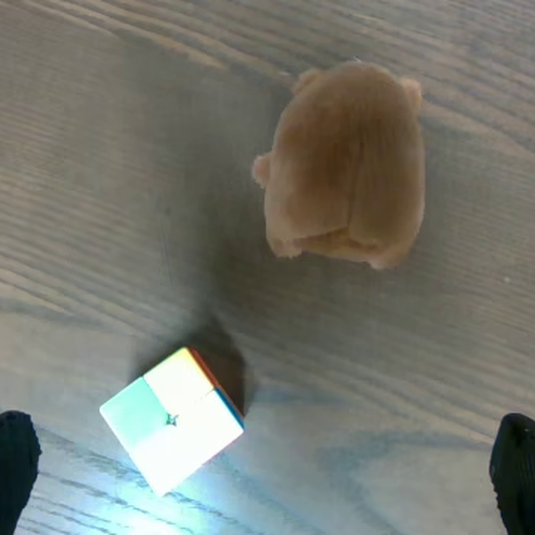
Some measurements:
- Suppose the picture is spun 180°: on which side of the plush near x=338, y=173 does the small multicoloured cube near x=173, y=416 land, right or left?
= right
- After a horizontal flip of the picture, would the small multicoloured cube near x=173, y=416 sit further to the right or left than the plush near x=338, y=173?
= right
